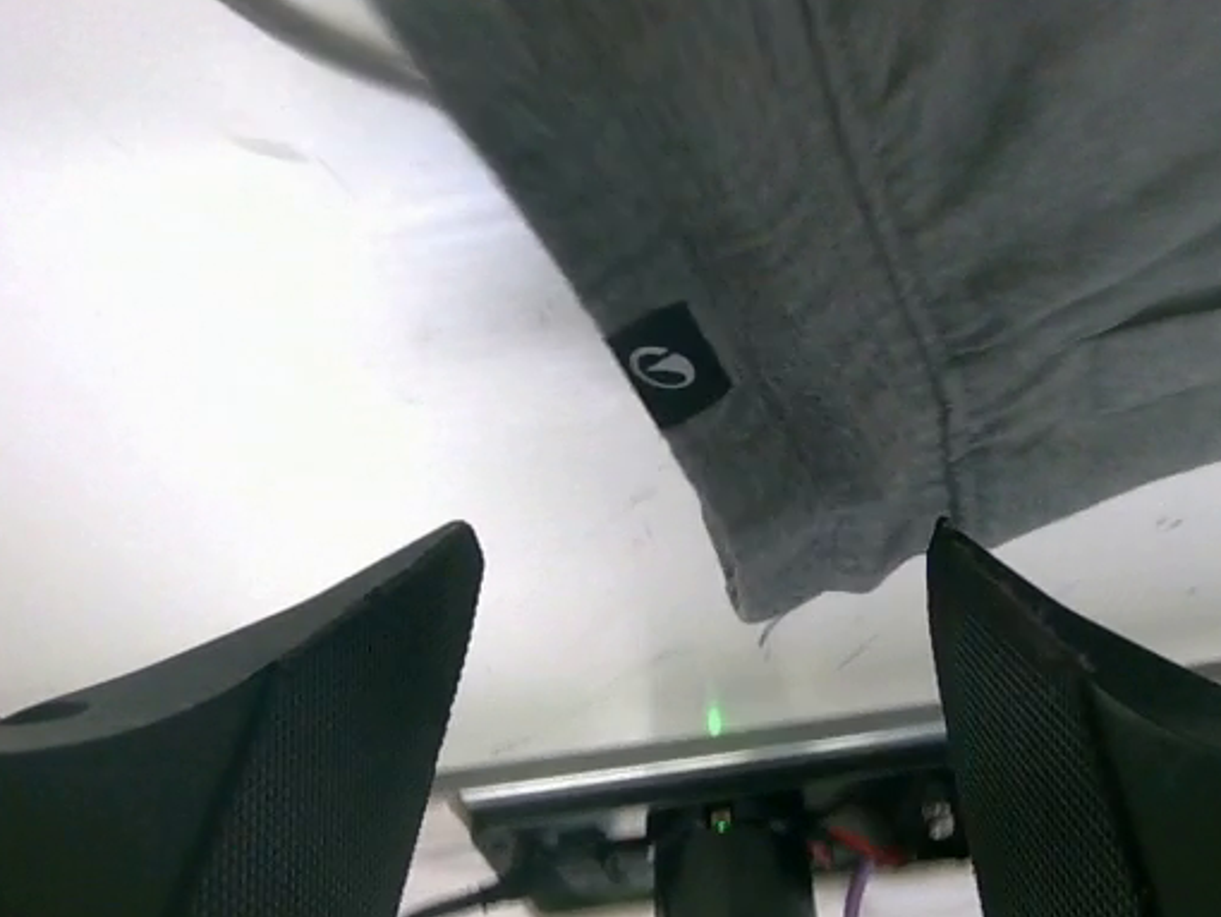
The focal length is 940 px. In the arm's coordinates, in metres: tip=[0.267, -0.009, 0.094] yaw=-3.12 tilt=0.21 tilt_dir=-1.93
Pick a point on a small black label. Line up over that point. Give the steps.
Small black label: pixel (664, 350)
Spot straight below the gripper: (682, 277)
Offset right in the picture ≈ -0.004 m
Offset up in the picture ≈ -0.018 m
Picture right, in the arm's axes = (cos(yaw), sin(yaw)) = (cos(-3.12), sin(-3.12)) = (-1.000, -0.022)
Picture up, in the arm's axes = (-sin(yaw), cos(yaw)) = (0.022, -1.000)
Move = offset right * picture right + offset up * picture up = -0.004 * (-1.000, -0.022) + (-0.018) * (0.022, -1.000) = (0.004, 0.018) m
Goal = tip + move = (0.267, -0.009) + (0.004, 0.018) = (0.271, 0.009) m
Distance to move = sqrt(0.004^2 + 0.018^2) = 0.018 m
Already lined up (within 0.02 m)? 0.018 < 0.02, so yes
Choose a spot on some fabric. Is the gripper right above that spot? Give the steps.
Fabric: pixel (1057, 178)
Spot straight below the gripper: (682, 277)
Offset right in the picture ≈ 0.084 m
Offset up in the picture ≈ 0.019 m
Picture right, in the arm's axes = (cos(yaw), sin(yaw)) = (cos(-3.12), sin(-3.12)) = (-1.000, -0.022)
Picture up, in the arm's axes = (-sin(yaw), cos(yaw)) = (0.022, -1.000)
Move = offset right * picture right + offset up * picture up = 0.084 * (-1.000, -0.022) + 0.019 * (0.022, -1.000) = (-0.084, -0.021) m
Goal = tip + move = (0.267, -0.009) + (-0.084, -0.021) = (0.183, -0.030) m
Distance to move = sqrt((-0.084)^2 + (-0.021)^2) = 0.087 m
Lined up (within 0.02 m)? 0.087 >= 0.02, so no
